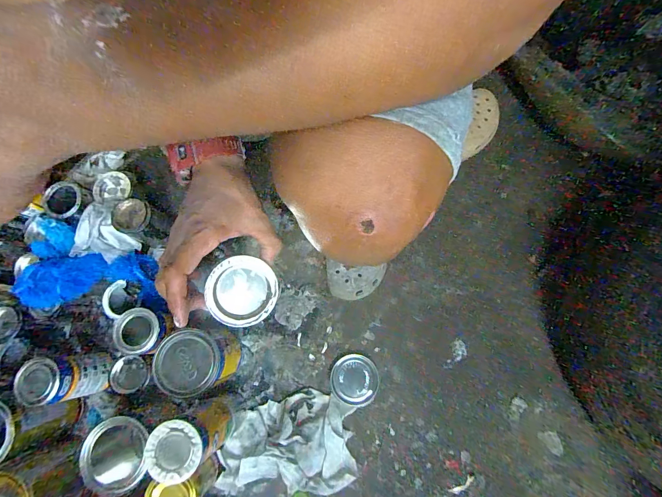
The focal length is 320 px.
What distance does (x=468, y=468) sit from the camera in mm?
575

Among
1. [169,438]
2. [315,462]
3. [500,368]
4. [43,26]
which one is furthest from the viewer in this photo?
[500,368]

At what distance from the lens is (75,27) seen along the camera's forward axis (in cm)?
12.7

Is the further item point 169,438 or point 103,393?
point 103,393

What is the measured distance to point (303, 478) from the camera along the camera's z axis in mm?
561

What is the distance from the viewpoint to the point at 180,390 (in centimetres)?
50.0

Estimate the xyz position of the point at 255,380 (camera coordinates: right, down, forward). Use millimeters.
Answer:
(-146, 253, 623)

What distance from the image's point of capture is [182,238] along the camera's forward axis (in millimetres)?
311

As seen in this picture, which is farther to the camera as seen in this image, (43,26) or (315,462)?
(315,462)

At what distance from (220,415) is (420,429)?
0.355 meters

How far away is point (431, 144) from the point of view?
195 millimetres

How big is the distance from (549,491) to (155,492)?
630mm

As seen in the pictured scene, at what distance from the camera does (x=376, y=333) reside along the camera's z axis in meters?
0.636

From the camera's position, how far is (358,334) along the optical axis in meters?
0.635

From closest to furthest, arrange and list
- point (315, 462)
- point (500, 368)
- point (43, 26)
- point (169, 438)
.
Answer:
point (43, 26) < point (169, 438) < point (315, 462) < point (500, 368)

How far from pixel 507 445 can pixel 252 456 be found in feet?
1.486

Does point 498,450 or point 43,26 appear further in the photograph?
point 498,450

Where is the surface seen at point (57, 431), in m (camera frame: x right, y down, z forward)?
(-0.469, 0.314, 0.557)

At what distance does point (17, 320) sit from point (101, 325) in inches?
5.28

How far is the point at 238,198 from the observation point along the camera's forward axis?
33.6cm

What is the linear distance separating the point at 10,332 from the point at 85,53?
724 millimetres

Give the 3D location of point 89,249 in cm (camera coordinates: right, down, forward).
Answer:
(-44.4, 0.2, 59.7)
